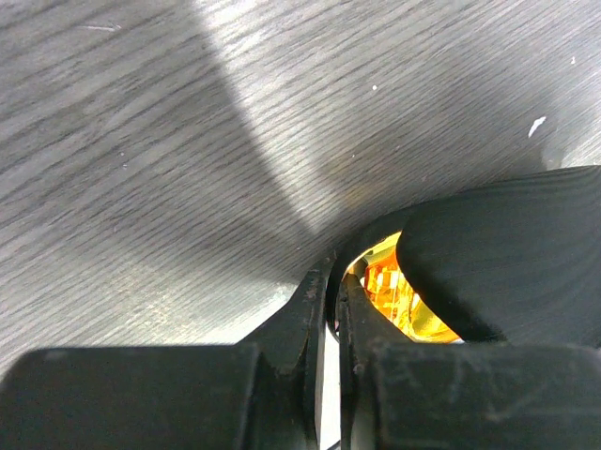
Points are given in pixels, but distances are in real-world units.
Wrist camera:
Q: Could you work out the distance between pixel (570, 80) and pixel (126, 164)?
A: 6.7 in
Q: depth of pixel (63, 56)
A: 2.9 in
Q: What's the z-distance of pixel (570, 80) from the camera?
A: 6.2 in
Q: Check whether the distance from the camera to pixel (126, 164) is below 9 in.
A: yes
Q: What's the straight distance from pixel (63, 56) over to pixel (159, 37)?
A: 0.6 in
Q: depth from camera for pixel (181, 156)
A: 3.8 in
